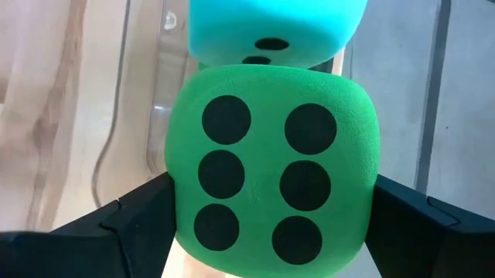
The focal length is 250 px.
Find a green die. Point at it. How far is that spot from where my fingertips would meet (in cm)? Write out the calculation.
Where the fingertips would meet: pixel (269, 181), depth: about 10.9 cm
Green die: pixel (272, 146), depth: about 8.4 cm
Ahead = object depth - fingertip depth = 8.4 - 10.9 = -2.5 cm
Right of the fingertips: about -0.1 cm
Down from the fingertips: about -1.6 cm
Total distance = sqrt(ahead^2 + right^2 + down^2) = sqrt((-2.5)^2 + (-0.1)^2 + (-1.6)^2) = 3.0 cm
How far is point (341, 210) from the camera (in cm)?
8.3
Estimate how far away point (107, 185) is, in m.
0.232
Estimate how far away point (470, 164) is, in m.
1.461
